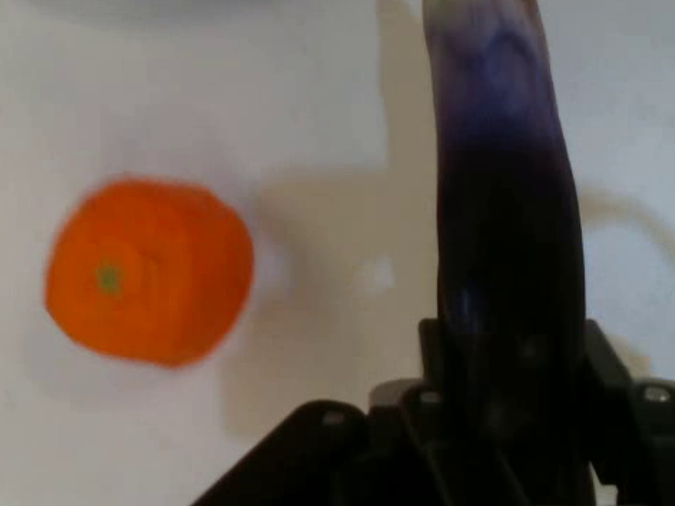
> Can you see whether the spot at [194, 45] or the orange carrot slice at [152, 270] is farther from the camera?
spot at [194, 45]
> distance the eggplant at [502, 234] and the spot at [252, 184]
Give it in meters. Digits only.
0.171
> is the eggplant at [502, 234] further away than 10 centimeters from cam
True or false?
True.
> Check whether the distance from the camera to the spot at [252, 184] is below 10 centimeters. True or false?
False.
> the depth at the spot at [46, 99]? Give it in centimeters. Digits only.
32.2
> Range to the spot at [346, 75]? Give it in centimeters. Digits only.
30.1
